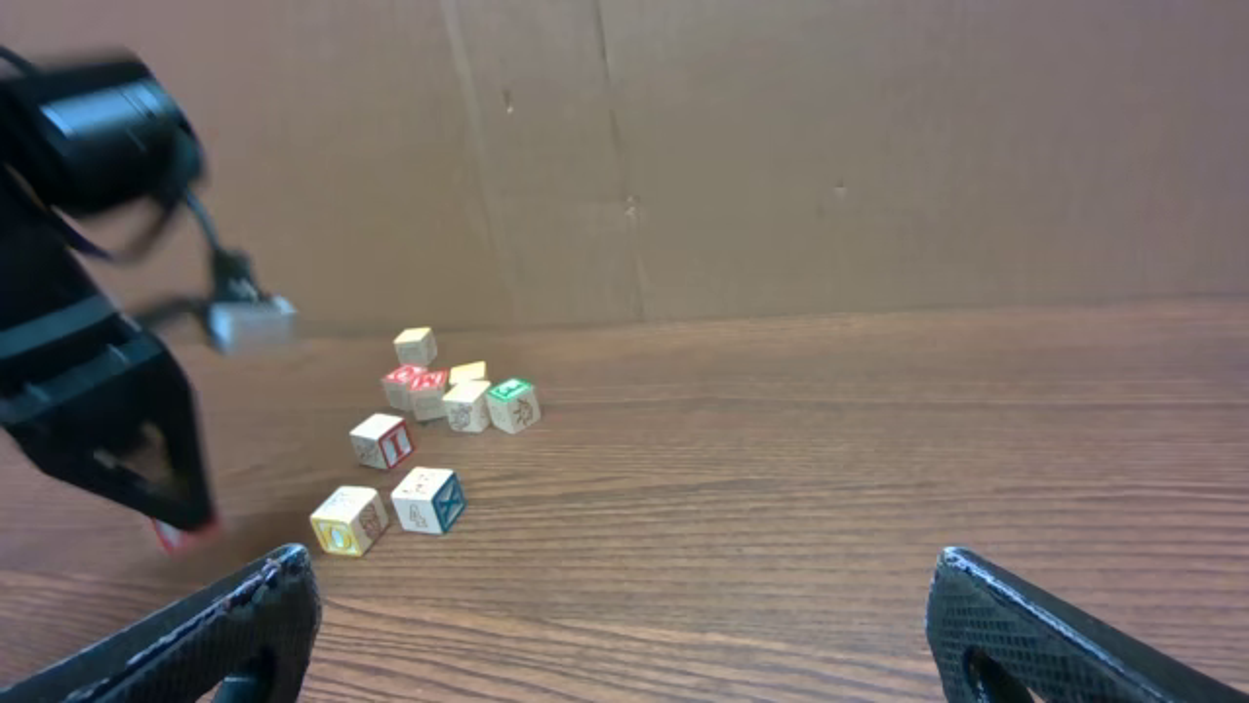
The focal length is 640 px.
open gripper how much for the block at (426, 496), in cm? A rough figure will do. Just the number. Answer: 4
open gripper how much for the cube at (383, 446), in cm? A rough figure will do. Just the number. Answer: 4
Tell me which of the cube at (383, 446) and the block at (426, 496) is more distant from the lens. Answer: cube
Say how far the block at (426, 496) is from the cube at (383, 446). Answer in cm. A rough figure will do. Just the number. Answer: 10
